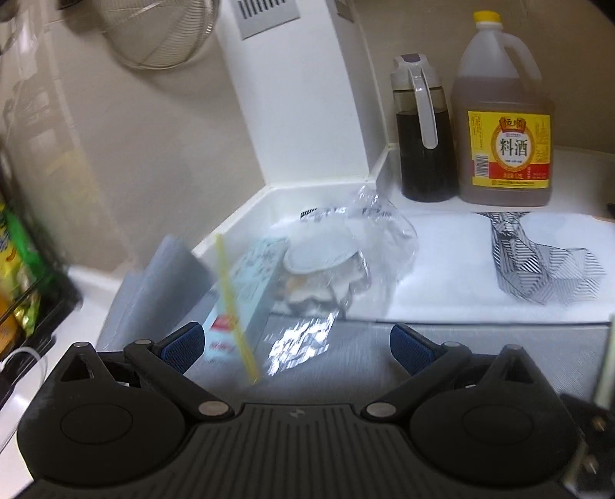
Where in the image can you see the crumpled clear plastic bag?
(346, 250)

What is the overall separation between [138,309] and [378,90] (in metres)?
0.432

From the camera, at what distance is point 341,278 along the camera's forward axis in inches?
10.35

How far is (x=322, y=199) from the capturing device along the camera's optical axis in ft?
1.214

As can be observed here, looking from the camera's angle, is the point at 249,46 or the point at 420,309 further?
the point at 249,46

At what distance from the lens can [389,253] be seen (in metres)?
0.272

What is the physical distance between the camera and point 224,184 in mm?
326

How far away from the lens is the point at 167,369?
0.077 meters

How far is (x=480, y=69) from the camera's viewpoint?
0.745 feet

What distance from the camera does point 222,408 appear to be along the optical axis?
60mm

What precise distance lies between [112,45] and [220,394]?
313 mm

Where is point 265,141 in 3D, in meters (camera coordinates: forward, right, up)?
(0.358, -0.045, 0.154)

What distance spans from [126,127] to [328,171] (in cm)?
24.2

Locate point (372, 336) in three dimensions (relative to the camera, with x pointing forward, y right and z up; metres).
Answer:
(0.204, 0.054, -0.059)

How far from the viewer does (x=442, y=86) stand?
0.287m

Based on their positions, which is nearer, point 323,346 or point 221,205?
point 323,346

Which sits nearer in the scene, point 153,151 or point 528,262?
point 528,262

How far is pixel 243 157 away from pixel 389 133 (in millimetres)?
234
